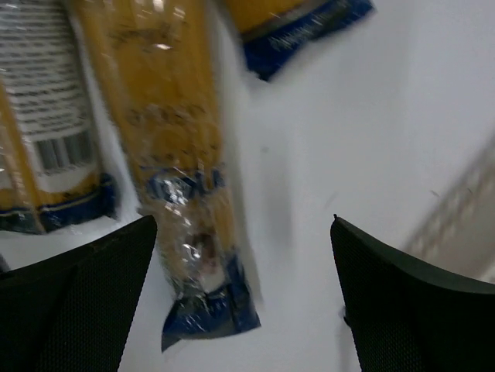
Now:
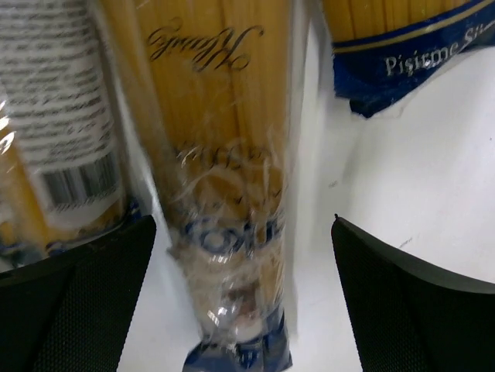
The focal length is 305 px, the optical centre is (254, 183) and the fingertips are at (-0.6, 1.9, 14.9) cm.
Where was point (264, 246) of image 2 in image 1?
[213, 193]
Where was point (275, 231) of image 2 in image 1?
[220, 179]
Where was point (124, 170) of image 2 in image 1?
[97, 148]
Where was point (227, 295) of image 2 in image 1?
[189, 242]
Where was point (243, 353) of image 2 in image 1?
[211, 303]
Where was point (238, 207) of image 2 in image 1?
[187, 157]
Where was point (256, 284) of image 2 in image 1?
[212, 230]
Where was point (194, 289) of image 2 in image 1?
[163, 243]
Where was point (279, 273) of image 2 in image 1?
[230, 221]
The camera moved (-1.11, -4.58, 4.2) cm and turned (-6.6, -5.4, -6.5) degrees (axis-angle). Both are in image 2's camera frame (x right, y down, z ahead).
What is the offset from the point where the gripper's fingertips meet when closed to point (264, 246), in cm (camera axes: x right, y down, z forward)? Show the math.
In image 1: (213, 193)
Lens distortion: small
Corrected for the turn = (213, 193) rotated by (6.6, 5.4, 6.5) degrees = (243, 155)
Shift in y = 155 - 246 = -91 px
Pixels from centre = 155 - 183 = -28 px
Depth = (focal length * move down - pixels from centre * move ahead) / shift = (305 * (-4.58) - (-28) * 4.2) / (-91) = (-1396.9 - (-117.6)) / (-91) = -1279.3 / (-91) = 14.1 cm
Right of the camera = (x - centre x) * depth / focal length = (264 - 254) * 14.1 / 305 = 0.5 cm
Down from the camera = (y - centre y) * depth / focal length = (246 - 183) * 14.1 / 305 = 2.9 cm
From the fingertips = (right, down, depth) - fingertips = (0.5, 2.9, 14.1) - (-0.6, 1.9, 14.9) = (1.1, 1.0, -0.8) cm
Between the fingers? yes
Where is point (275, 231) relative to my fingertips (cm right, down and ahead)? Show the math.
In image 1: (220, 179)
Lens distortion: small
Corrected for the turn = (220, 179) rotated by (6.6, 5.4, 6.5) degrees = (251, 142)
Shift in y = 142 - 231 = -89 px
Pixels from centre = 142 - 183 = -41 px
Depth = (focal length * move down - pixels from centre * move ahead) / shift = (305 * (-4.58) - (-41) * 4.2) / (-89) = (-1396.9 - (-172.2)) / (-89) = -1224.7 / (-89) = 13.8 cm
Right of the camera = (x - centre x) * depth / focal length = (275 - 254) * 13.8 / 305 = 1.0 cm
Down from the camera = (y - centre y) * depth / focal length = (231 - 183) * 13.8 / 305 = 2.2 cm
From the fingertips = (right, down, depth) - fingertips = (1.0, 2.2, 13.8) - (-0.6, 1.9, 14.9) = (1.6, 0.3, -1.1) cm
Between the fingers? yes
